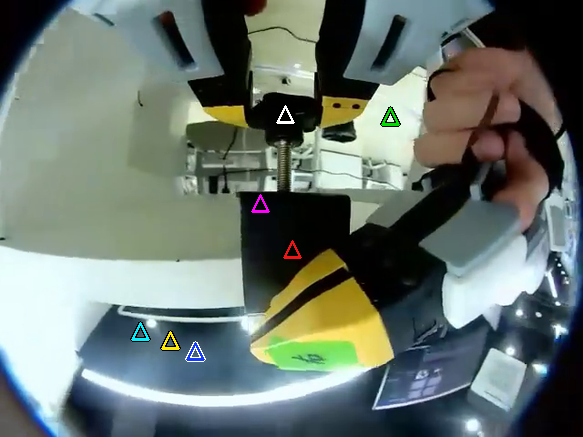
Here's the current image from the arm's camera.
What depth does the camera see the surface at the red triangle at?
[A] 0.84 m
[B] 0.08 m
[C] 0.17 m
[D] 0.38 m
B

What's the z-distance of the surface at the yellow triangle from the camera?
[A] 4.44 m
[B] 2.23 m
B

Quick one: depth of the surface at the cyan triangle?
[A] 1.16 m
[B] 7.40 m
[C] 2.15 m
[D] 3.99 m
C

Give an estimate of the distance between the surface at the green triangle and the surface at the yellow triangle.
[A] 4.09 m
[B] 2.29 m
A

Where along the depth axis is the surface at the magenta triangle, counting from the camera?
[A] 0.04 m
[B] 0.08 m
B

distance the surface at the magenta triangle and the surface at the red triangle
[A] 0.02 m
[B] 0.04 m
A

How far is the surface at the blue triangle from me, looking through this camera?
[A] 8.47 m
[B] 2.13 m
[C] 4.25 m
B

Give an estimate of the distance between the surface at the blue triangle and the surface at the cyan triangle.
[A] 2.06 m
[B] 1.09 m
B

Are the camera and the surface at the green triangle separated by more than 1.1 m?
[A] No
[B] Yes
B

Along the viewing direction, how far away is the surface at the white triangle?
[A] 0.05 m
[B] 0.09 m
B

